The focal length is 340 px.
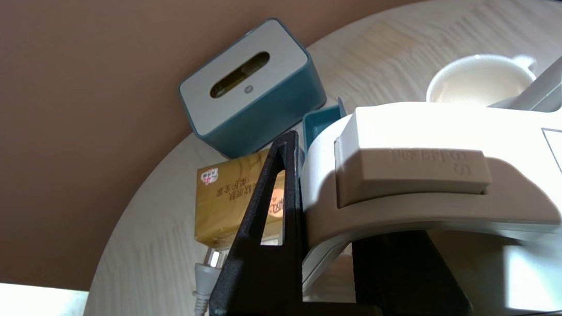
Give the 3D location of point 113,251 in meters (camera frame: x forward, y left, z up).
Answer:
(0.526, 0.259, -0.145)

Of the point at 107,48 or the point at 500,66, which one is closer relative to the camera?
the point at 500,66

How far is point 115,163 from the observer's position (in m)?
0.529

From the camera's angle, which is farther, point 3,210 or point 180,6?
point 3,210

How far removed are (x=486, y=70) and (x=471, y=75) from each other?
13 mm

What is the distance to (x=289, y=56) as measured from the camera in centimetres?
41.5

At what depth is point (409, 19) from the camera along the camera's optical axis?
48.8 cm

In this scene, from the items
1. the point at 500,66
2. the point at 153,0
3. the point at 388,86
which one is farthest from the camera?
the point at 388,86

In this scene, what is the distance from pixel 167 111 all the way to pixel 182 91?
0.194ft

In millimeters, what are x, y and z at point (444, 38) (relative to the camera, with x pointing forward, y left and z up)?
(451, -224, 164)

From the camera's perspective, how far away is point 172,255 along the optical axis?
0.487 metres

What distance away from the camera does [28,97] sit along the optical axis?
1.326 ft

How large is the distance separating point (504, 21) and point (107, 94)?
1.735ft

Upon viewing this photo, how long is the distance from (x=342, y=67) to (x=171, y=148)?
30.4 centimetres

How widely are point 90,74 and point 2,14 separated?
0.314 feet

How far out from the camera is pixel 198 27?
44.0cm

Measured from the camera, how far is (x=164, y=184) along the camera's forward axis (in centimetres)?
54.5

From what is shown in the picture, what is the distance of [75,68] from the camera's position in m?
0.405

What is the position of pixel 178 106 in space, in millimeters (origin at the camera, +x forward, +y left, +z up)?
(513, 154, 77)

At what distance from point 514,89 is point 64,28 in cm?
46.5

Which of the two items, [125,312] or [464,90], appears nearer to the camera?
[464,90]

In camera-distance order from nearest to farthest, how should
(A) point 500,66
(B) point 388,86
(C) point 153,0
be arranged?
1. (A) point 500,66
2. (C) point 153,0
3. (B) point 388,86

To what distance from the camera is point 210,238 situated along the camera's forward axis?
39.4 centimetres
